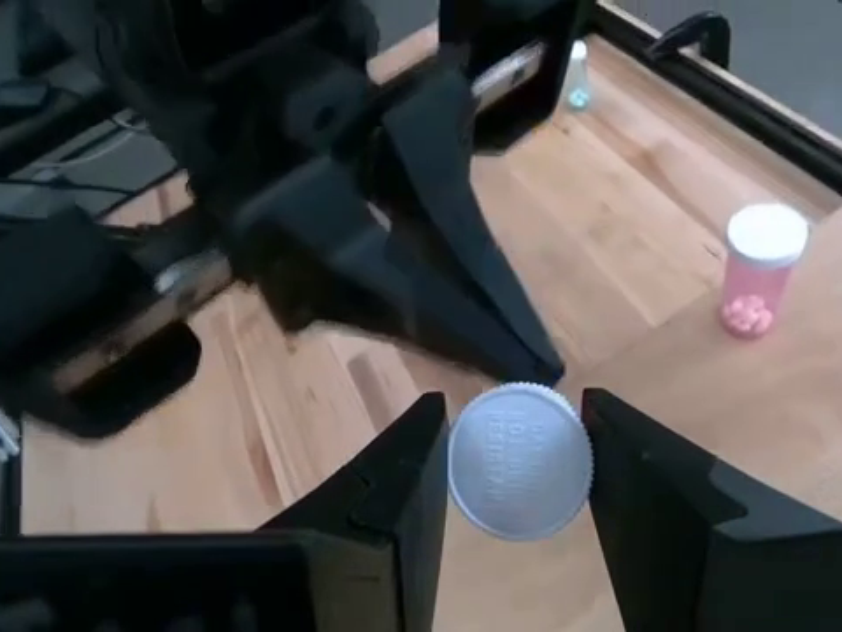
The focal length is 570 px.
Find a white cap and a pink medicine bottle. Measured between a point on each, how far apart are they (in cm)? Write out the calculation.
White cap: pixel (518, 464), depth: about 9.4 cm
Pink medicine bottle: pixel (767, 227), depth: about 20.5 cm
Gap across the image: about 11.5 cm
Depth gap = 20.5 - 9.4 = 11.1 cm
Total distance = sqrt(gap across the image^2 + depth gap^2) = sqrt(11.5^2 + 11.1^2) = 16.0 cm
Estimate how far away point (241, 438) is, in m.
0.474
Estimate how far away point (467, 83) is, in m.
0.147
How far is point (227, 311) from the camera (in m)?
0.559
